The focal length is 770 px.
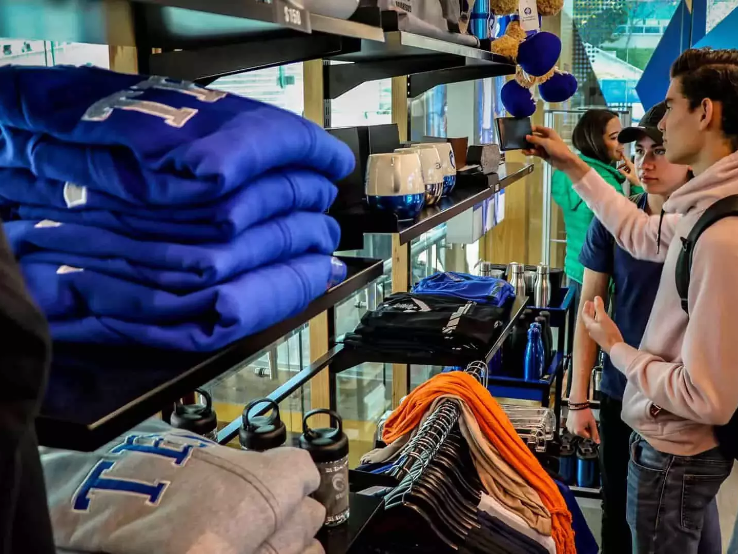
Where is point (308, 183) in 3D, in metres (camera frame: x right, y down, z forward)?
(-0.07, -0.11, 0.94)

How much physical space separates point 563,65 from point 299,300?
6.68 meters

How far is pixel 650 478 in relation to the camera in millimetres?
2052

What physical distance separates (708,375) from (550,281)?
1853 mm

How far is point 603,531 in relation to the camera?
2.77 m

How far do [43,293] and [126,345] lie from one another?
10 centimetres

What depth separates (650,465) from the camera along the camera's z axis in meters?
2.05

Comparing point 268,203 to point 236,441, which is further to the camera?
point 236,441

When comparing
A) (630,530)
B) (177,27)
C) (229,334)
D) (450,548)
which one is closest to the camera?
(229,334)

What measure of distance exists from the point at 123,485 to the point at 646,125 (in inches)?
98.9

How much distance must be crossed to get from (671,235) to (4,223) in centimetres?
198

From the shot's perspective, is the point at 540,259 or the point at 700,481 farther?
the point at 540,259

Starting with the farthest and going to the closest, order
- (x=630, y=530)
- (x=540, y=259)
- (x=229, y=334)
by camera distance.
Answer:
1. (x=540, y=259)
2. (x=630, y=530)
3. (x=229, y=334)

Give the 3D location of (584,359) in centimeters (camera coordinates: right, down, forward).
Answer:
(74, 28, 262)

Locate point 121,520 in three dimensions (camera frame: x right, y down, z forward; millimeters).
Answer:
(-270, 266, 837)

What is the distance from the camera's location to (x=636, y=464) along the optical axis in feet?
6.91

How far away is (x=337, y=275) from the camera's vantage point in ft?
3.43

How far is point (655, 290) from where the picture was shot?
244 cm

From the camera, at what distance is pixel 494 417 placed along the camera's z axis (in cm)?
176

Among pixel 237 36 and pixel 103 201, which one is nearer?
pixel 103 201

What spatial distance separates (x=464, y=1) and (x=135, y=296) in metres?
1.59

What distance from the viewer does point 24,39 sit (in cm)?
121

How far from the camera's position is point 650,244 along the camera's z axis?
7.69 ft
